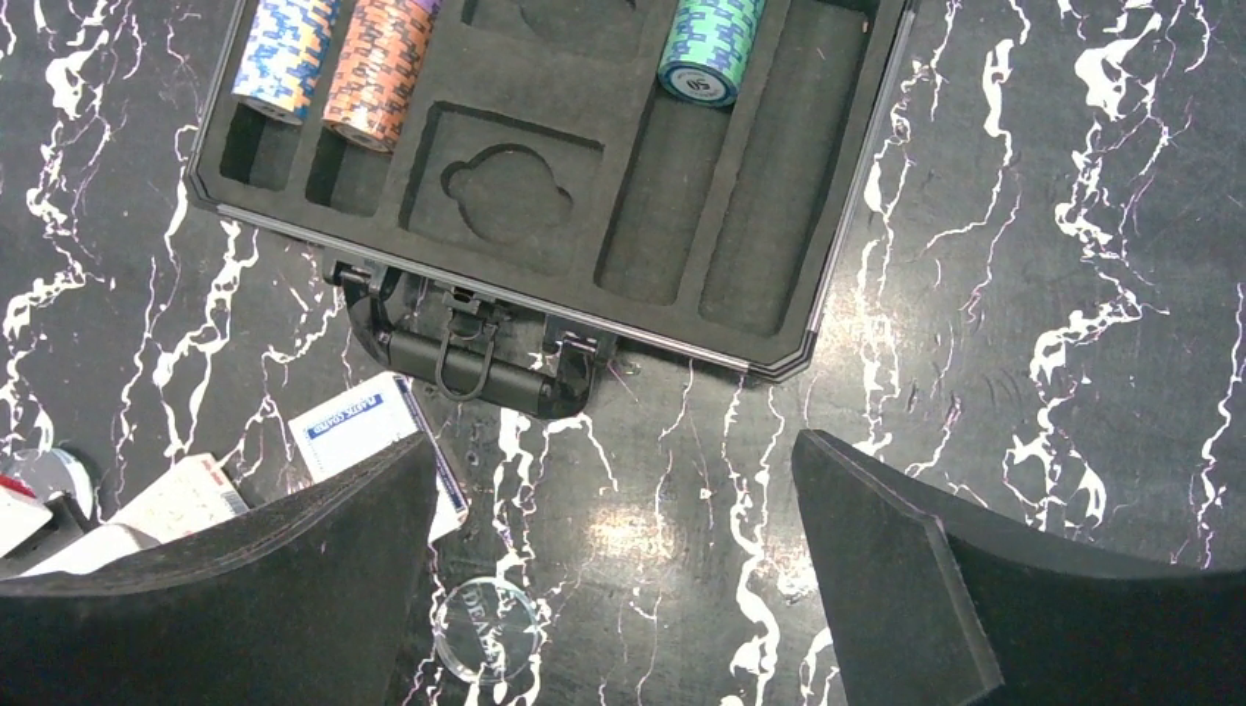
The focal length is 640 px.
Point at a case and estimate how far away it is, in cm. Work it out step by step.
Pixel: (611, 206)
Edges: (212, 208), (850, 208)
Size in the image = 850 - 212 = 638 px
Actual size ≈ 31.9 cm
Depth = focal length × actual size / size in the image = 640 × 31.9 / 638 = 32.0 cm
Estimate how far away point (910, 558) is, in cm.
9.0
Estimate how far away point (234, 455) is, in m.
0.378
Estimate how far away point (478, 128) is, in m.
0.324
